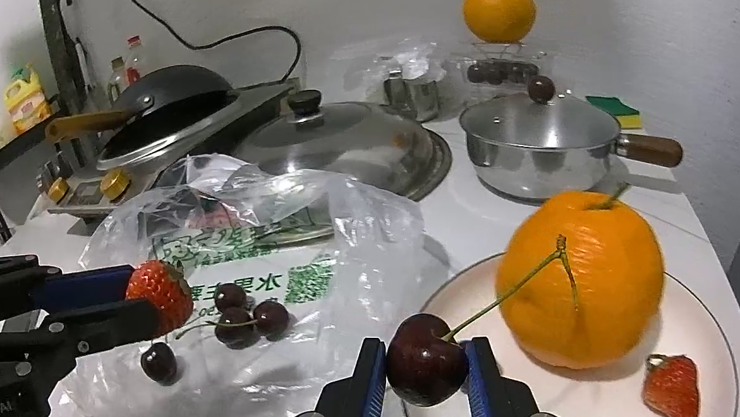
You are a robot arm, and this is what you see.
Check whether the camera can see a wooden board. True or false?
False
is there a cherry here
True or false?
True
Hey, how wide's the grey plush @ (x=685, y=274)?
Not in frame
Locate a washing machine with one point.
Not in view
